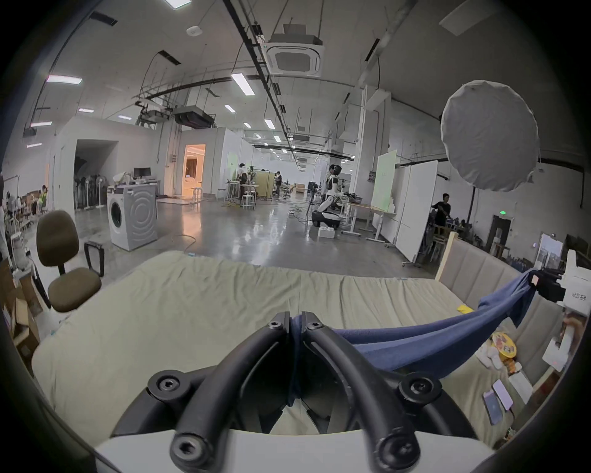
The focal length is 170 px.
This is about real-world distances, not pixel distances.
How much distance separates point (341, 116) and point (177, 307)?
7742 mm

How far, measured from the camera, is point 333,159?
6521mm

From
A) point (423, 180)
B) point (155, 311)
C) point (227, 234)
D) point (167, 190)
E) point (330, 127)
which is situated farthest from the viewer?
point (330, 127)

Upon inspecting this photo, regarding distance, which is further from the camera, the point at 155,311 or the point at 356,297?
the point at 356,297

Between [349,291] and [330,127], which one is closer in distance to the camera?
[349,291]

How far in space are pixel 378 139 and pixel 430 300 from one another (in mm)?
5950

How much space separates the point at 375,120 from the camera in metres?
4.79

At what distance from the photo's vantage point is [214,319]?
1.989 feet

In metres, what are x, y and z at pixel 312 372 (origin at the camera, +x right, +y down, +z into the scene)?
(0.009, 0.070, 0.074)

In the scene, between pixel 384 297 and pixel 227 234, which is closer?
pixel 384 297

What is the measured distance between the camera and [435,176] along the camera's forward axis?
2.03 meters

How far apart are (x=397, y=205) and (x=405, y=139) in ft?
14.23

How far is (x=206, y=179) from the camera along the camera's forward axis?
6.23 m

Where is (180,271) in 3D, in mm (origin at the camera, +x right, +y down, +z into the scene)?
(-696, 206, 900)

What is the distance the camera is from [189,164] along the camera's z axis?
6204mm

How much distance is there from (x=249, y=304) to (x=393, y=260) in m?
2.81

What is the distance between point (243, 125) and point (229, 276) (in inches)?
302.74

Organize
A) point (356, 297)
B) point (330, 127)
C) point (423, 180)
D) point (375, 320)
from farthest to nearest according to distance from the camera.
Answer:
point (330, 127), point (423, 180), point (356, 297), point (375, 320)

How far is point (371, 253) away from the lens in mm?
3048

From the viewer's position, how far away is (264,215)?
207.53 inches

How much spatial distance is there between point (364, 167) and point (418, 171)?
291.5 cm

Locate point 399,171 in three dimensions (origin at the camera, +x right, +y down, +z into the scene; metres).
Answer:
(2.385, -1.511, 3.409)

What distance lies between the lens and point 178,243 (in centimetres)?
252.5
